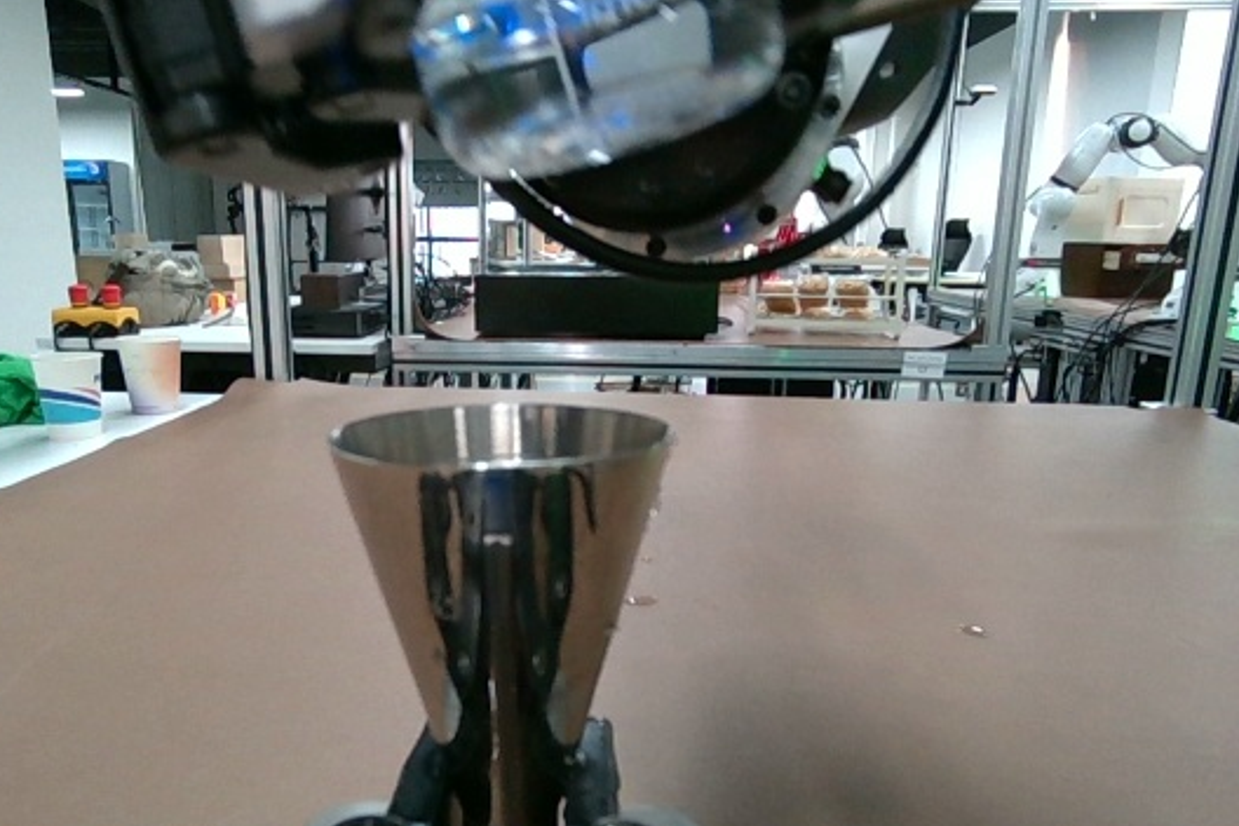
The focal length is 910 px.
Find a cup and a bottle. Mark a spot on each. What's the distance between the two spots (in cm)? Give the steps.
Cup: at (66, 376), depth ≈ 92.5 cm
Bottle: at (594, 24), depth ≈ 17.1 cm
Gap in the image plane ≈ 52.2 cm
Depth gap = 92.5 - 17.1 = 75.4 cm
Distance = √(gap in the image plane² + depth gap²) = √(52.2² + 75.4²) = 91.7 cm
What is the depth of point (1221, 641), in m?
0.462
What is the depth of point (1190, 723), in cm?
38.1
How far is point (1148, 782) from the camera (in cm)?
34.0
